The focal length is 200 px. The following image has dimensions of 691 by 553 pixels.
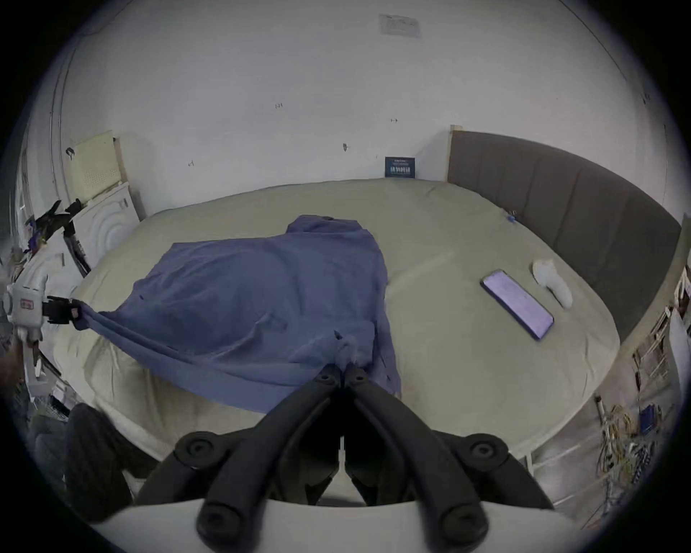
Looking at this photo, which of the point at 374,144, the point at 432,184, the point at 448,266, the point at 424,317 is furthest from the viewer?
the point at 374,144

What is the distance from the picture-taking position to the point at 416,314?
0.299m

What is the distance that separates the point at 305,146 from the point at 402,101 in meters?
0.586

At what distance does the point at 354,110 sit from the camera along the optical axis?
84.2 cm

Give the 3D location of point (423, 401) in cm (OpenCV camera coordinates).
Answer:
(9.1, 14.5, 19.9)

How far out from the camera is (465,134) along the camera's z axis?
2.368 ft

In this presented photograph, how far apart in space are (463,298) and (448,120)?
3.714 ft

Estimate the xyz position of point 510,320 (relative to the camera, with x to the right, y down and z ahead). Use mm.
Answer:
(277, 74, 266)

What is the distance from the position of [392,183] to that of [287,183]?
23.30 inches

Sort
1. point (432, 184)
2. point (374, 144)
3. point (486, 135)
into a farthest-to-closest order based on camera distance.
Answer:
1. point (374, 144)
2. point (432, 184)
3. point (486, 135)

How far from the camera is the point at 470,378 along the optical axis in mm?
211

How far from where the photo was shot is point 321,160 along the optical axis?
101.0 centimetres

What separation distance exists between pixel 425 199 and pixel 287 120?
835 millimetres

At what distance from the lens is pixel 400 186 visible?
2.809ft

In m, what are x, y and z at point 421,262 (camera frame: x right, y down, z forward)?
(0.153, -0.029, 0.392)

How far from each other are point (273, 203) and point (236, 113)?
2.264 feet

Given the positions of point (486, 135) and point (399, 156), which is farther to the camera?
point (399, 156)

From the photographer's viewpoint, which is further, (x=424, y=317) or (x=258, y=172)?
(x=258, y=172)

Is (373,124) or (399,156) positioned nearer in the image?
(373,124)

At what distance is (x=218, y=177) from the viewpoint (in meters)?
1.004

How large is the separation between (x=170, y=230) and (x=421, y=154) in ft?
4.436

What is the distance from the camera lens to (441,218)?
54.3cm

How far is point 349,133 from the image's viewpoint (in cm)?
92.3
